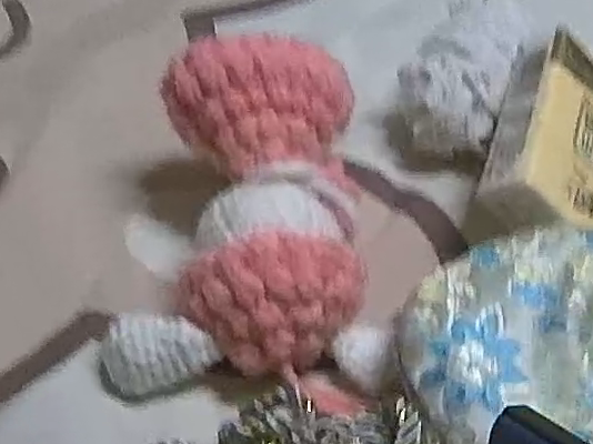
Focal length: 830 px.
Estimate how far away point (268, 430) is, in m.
0.218
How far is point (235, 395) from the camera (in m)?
0.251
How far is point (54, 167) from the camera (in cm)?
30.4
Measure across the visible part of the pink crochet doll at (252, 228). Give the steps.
Actual size: about 10.6 cm
Edges: (244, 374), (264, 34)
Size in pixels = sqrt((264 - 244)^2 + (374 - 34)^2) = 341 px
